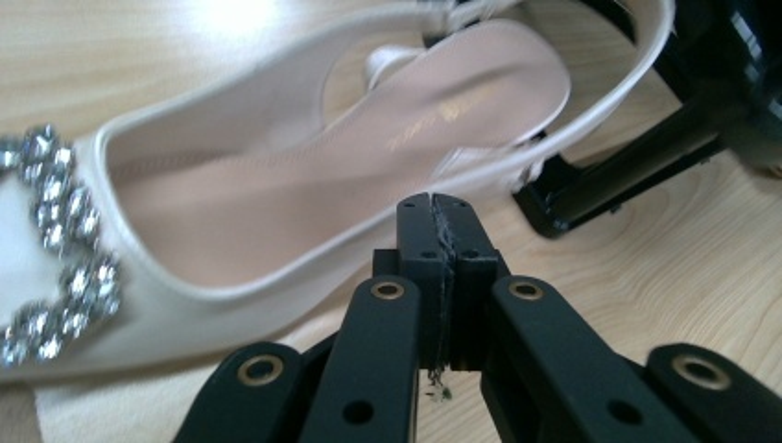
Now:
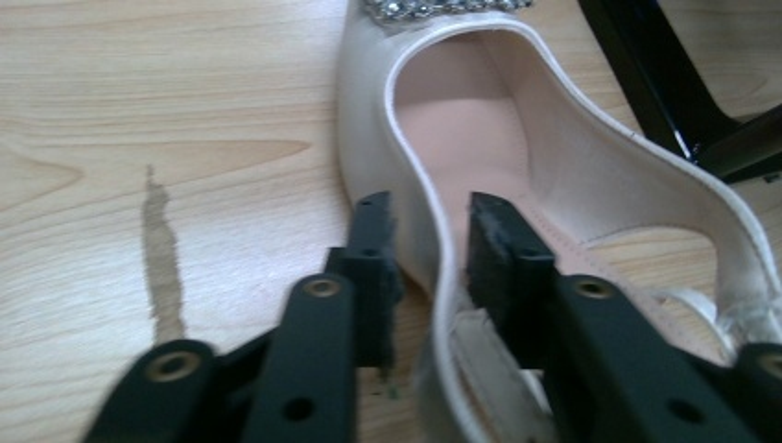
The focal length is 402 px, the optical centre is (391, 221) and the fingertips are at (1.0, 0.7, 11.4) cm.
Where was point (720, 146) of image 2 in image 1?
[567, 192]
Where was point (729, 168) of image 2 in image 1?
[578, 212]
